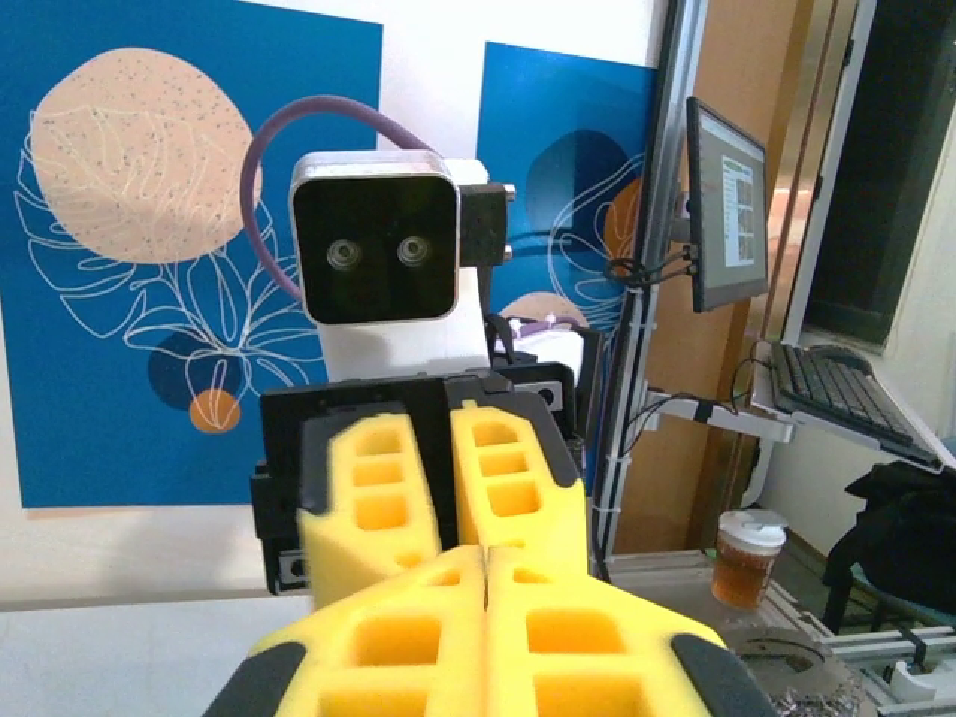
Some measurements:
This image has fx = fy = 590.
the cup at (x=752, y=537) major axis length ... 148 millimeters
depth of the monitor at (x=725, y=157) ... 707 millimeters
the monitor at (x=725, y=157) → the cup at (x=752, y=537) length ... 526 millimeters
